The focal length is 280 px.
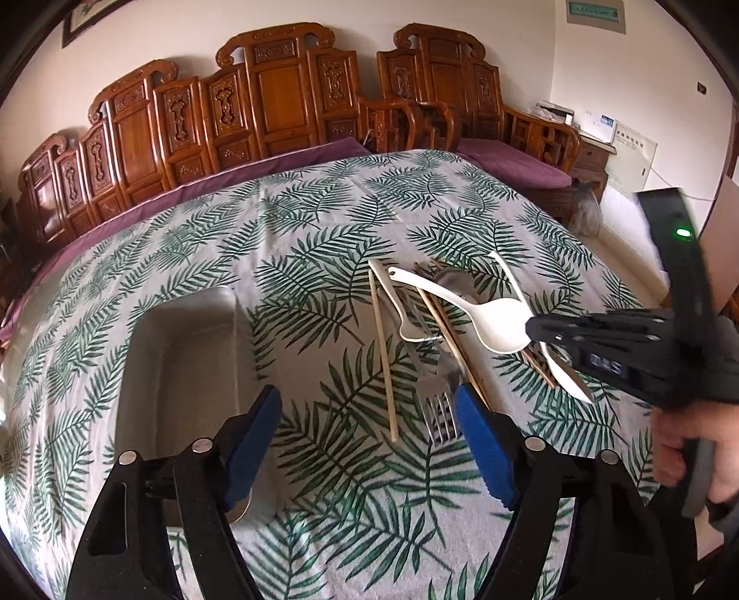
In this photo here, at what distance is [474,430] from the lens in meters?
0.097

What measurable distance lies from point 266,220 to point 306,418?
0.332m

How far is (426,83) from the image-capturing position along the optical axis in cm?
101.7

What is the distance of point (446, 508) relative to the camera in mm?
164

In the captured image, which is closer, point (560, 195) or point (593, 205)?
point (560, 195)

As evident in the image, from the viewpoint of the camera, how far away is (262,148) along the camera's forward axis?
3.340 ft

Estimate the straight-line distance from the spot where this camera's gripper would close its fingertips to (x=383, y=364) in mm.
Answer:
116

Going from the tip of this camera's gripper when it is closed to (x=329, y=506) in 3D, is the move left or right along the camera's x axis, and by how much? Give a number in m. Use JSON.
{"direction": "left", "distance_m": 0.028}

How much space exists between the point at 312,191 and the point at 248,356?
0.377 meters

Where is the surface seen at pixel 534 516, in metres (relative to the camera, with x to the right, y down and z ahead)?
(0.039, 0.048, 0.046)

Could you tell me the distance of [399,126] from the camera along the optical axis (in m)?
0.767

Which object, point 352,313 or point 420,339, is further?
point 352,313

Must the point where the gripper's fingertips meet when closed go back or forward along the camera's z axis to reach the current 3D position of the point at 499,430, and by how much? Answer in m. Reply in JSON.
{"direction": "back", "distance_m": 0.046}

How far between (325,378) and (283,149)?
1.171 metres

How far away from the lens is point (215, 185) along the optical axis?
2.855 ft

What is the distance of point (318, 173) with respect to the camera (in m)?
0.555

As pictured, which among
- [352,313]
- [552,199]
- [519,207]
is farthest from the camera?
[552,199]

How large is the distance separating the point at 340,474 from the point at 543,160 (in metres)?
1.487

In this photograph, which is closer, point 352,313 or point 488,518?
point 488,518

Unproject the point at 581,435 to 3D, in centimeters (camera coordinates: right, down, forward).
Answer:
(19.1, 10.9, 18.6)

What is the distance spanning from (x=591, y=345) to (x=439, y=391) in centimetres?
13.3

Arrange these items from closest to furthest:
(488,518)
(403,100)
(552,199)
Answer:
(488,518), (403,100), (552,199)

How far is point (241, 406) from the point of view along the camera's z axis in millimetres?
174

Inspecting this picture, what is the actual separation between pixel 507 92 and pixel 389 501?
192.3 centimetres

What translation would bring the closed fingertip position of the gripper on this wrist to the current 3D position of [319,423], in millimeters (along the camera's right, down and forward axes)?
(-39, 52, 83)

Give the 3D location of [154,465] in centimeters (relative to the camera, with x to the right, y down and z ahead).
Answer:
(-7.1, 5.0, 6.4)

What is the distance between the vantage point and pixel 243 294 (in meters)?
0.312
